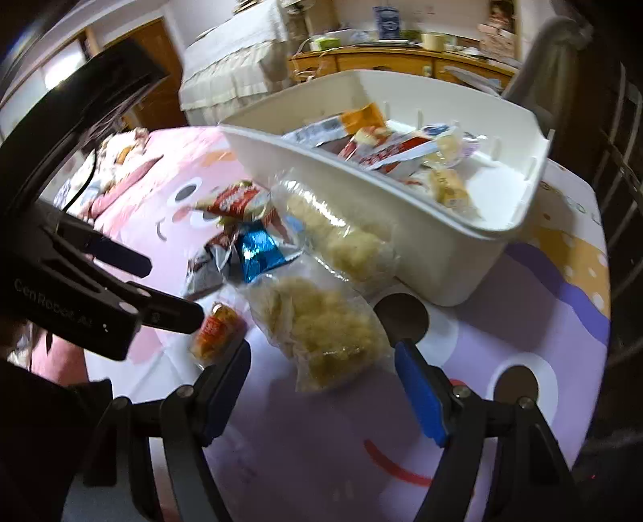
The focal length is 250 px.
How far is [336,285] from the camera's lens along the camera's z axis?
0.473 feet

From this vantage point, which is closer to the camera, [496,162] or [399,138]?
[399,138]

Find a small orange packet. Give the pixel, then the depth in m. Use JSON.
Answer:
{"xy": [215, 329], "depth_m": 0.164}

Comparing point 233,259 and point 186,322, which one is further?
point 233,259

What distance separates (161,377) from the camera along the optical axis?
0.168 meters

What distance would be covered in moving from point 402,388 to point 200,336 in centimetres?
14.4

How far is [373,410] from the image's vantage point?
0.132 meters

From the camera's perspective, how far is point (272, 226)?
219mm

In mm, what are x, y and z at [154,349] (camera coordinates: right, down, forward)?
(-157, 69, 185)

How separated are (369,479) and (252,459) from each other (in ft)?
0.247

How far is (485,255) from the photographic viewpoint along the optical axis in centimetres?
9.3

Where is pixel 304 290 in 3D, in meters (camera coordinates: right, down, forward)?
(-0.010, 0.008, 0.141)

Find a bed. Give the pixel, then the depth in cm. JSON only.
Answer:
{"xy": [181, 144], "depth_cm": 92.8}

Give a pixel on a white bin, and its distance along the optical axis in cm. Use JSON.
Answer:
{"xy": [450, 213], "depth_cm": 8.9}

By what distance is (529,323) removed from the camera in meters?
0.134

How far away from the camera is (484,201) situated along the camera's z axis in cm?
20.3

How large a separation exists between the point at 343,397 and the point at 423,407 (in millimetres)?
76

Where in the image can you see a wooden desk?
[402,64]

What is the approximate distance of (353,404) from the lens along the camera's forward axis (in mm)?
136

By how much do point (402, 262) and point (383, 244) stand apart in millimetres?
24
